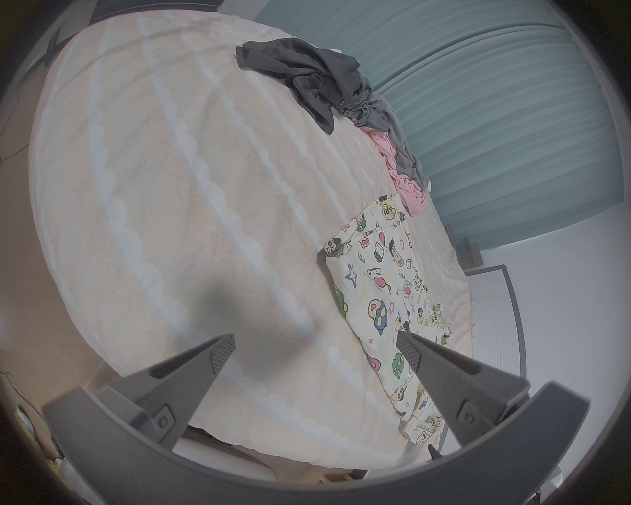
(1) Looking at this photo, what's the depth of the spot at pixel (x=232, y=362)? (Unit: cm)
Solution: 10.9cm
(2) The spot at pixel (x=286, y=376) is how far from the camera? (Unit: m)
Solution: 0.132m
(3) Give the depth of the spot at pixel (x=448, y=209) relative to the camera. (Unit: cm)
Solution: 128.7cm
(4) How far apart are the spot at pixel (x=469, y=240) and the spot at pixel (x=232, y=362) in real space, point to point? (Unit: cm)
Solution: 205.6cm
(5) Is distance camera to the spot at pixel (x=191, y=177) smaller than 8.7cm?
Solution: No
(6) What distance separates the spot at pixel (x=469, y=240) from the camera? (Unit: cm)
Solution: 134.4cm
